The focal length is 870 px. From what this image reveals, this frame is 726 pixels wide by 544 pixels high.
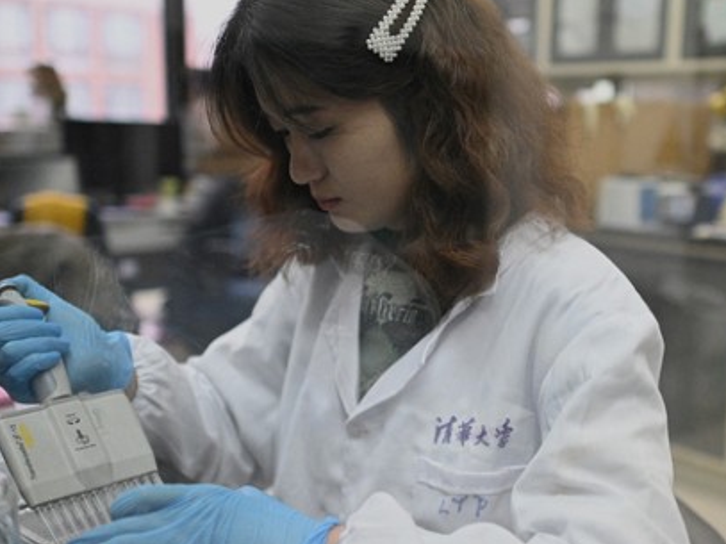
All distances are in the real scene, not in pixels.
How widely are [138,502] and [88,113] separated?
2.24 ft

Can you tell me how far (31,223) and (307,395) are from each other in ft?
1.28

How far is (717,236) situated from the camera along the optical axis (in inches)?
119

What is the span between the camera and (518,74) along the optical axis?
0.71m

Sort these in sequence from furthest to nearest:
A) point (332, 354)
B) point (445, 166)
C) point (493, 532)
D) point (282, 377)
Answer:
point (282, 377) → point (332, 354) → point (445, 166) → point (493, 532)

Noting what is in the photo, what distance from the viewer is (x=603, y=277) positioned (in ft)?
2.30

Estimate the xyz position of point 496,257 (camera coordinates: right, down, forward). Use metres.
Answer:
(0.11, -0.01, 0.71)

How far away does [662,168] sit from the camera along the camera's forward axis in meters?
3.39

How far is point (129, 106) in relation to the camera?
0.94m

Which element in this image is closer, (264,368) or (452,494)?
(452,494)

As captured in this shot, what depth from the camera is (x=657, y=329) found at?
676 mm

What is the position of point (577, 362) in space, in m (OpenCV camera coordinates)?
(0.16, 0.07, 0.64)

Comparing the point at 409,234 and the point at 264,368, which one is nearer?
the point at 409,234

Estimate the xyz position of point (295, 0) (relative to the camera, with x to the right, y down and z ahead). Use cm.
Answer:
(-4, -18, 58)

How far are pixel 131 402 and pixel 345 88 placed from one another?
0.91 ft

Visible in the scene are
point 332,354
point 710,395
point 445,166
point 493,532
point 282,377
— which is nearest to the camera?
point 493,532

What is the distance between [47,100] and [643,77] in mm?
2887

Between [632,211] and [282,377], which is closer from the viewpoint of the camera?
[282,377]

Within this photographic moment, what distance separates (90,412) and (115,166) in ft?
2.86

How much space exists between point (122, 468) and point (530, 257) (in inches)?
14.0

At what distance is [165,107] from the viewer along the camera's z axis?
2.78ft

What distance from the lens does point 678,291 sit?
9.87ft

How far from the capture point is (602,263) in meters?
0.71
